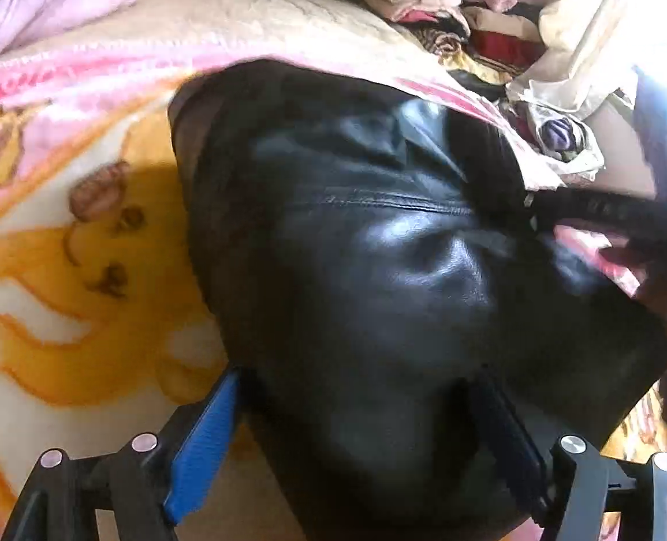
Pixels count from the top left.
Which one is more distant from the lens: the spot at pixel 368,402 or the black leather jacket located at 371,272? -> black leather jacket located at 371,272
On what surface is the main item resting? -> A blanket with a cartoon animal print
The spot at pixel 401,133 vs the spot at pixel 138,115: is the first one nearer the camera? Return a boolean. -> True
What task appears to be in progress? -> Handling or folding a black leather-like item
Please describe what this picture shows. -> A gripper with black and blue fingers is positioned over a shiny black leather-like item lying on a colourful blanket with a cartoon animal design, with a pile of fabrics in the background.
